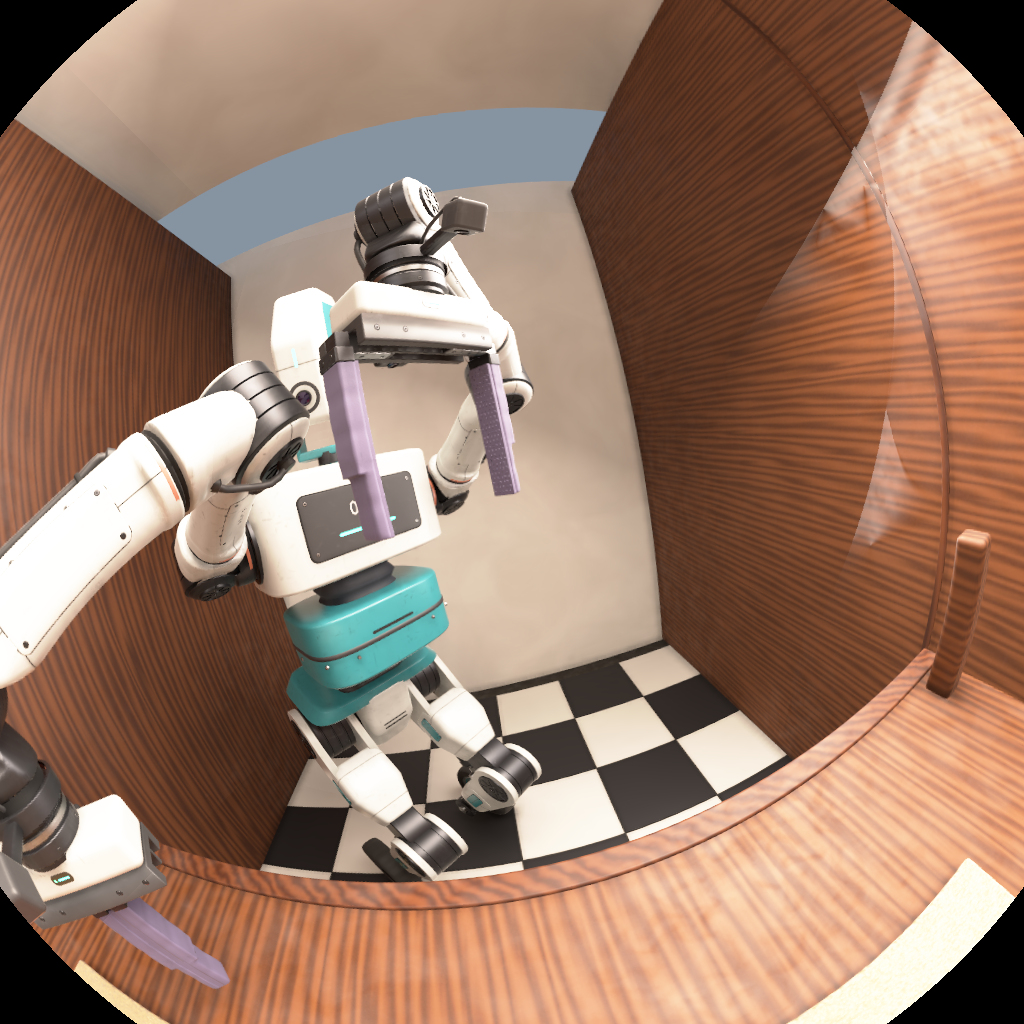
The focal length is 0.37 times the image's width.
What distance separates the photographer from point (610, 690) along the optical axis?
1496 millimetres

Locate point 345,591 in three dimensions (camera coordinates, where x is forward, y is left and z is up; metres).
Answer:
(0.559, 0.264, -0.126)

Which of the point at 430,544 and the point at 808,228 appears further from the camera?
the point at 430,544

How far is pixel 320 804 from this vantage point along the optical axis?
1007 millimetres

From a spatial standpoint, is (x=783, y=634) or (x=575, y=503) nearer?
(x=783, y=634)

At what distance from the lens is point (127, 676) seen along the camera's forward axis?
0.55 m

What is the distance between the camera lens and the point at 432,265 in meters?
0.25

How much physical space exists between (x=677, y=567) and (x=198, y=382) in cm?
212.3

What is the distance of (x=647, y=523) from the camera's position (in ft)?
5.56

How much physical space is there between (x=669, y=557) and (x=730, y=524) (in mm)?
515

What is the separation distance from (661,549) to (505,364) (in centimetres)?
141.0

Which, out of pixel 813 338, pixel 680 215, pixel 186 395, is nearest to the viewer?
pixel 813 338

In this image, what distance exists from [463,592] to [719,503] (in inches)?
43.12

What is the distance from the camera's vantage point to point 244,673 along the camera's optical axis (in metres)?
1.08

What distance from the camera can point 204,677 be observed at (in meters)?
0.86

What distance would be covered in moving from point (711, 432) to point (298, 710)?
1341mm

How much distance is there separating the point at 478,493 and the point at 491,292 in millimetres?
886

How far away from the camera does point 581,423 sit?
1.60 metres

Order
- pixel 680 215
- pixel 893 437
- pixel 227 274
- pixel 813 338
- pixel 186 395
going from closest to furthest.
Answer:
pixel 893 437
pixel 813 338
pixel 680 215
pixel 186 395
pixel 227 274

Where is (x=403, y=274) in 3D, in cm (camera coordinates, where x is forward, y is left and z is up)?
(23.8, 8.0, 17.6)

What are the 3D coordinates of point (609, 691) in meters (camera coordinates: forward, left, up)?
(1.491, -0.421, -0.774)

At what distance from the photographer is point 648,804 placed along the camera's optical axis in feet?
2.83

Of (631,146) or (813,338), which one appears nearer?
(813,338)
